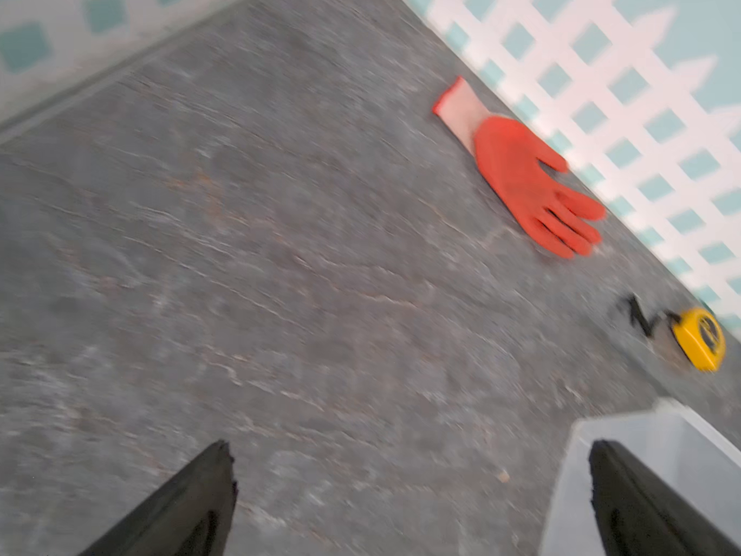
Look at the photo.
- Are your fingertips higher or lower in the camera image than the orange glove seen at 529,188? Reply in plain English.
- The fingertips are lower in the camera image.
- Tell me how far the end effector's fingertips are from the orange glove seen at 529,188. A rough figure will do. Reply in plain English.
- Distance is 337 mm.
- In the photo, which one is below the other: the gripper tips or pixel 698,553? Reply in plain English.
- Pixel 698,553 appears below the gripper tips in the photo.
